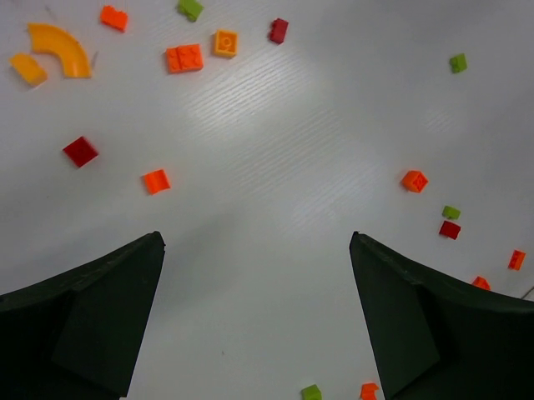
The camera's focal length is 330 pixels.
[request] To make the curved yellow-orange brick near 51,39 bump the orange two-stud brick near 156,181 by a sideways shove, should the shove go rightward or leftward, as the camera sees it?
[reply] rightward
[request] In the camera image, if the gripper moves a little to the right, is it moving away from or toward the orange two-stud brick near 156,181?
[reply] away from
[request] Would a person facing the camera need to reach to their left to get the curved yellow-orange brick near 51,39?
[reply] no
